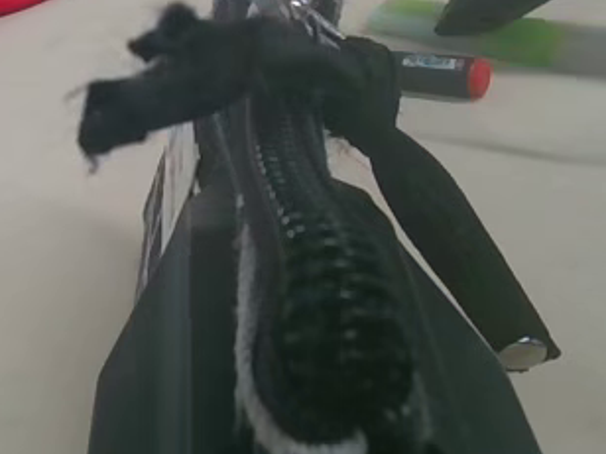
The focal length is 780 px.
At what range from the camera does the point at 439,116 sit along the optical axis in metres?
0.342

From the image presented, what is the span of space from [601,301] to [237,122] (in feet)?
0.596

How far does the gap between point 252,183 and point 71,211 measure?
263mm

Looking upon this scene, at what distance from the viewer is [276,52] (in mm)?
77

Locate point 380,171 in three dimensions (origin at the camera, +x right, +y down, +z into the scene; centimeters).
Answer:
(1.0, -0.7, 10.2)

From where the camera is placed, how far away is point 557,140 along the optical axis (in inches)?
12.36

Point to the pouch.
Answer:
(298, 301)

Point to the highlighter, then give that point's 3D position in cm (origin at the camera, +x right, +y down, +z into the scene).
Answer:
(504, 40), at (10.2, -9.7, 40.6)

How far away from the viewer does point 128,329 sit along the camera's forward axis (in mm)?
77

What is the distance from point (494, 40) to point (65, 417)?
295 millimetres

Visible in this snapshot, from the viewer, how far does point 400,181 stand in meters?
0.103

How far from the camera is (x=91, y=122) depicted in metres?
0.077

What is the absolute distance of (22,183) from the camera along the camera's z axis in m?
0.345

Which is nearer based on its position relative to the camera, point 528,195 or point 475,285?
point 475,285

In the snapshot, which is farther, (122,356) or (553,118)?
(553,118)

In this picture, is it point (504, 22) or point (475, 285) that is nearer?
point (475, 285)

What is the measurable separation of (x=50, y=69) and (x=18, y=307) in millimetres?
269

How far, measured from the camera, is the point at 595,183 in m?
0.286

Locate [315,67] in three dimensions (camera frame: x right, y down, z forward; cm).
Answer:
(0.1, -1.7, 8.1)
